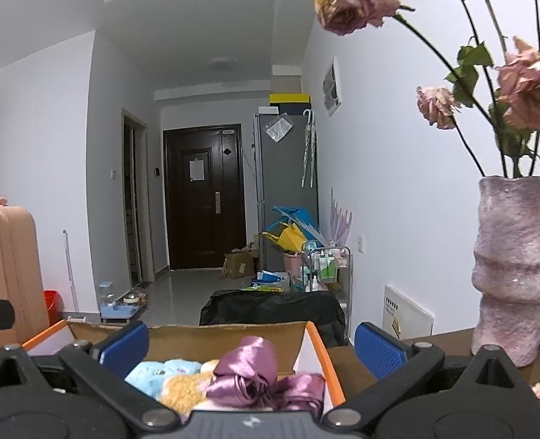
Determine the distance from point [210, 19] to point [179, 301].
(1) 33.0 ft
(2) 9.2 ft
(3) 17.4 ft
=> (2)
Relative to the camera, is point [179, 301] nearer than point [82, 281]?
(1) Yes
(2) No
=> (2)
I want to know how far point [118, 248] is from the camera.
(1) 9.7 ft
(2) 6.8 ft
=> (1)
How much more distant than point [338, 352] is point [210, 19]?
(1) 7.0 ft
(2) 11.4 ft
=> (1)
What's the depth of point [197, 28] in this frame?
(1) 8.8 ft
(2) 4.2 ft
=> (1)
